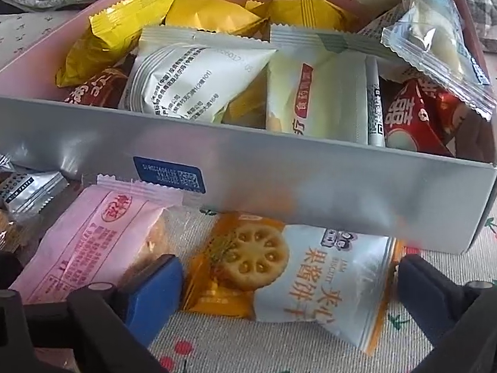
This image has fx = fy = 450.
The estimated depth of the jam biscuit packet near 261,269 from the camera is 5.7 in.
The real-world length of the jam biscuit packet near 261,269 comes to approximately 2.6 in.
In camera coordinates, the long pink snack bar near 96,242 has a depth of 5.3 in.
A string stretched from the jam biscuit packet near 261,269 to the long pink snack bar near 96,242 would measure 2.2 in.
